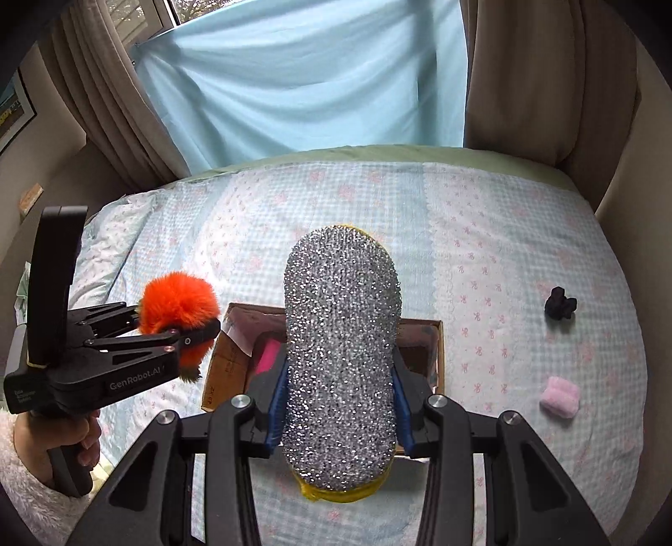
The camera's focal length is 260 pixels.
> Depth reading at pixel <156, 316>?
15.3cm
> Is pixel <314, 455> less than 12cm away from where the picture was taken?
yes
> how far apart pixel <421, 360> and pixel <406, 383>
30.7cm
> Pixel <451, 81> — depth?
59.2cm
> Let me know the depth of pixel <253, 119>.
84.8cm
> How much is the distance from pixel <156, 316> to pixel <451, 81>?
98.0cm
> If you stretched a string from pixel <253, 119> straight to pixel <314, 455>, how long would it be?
111.8cm
